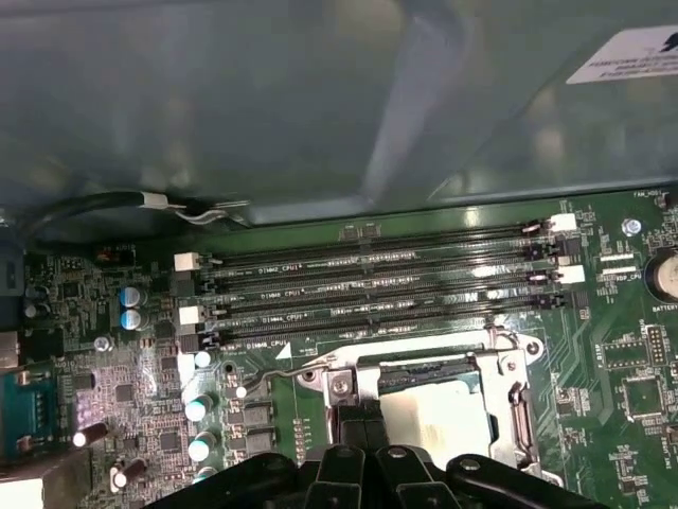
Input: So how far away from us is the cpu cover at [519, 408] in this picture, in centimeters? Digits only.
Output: 16.7
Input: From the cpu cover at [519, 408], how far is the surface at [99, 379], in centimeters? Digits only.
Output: 17.0
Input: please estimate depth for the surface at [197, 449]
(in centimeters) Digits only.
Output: 16.0
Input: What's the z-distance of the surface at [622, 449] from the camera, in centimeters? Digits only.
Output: 17.3
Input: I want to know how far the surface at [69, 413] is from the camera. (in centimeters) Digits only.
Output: 16.7
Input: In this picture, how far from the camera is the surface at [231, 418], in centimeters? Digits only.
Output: 16.9
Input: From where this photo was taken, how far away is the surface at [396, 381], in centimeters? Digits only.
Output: 16.8
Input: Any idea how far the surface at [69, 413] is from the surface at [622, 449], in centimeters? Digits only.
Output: 22.7
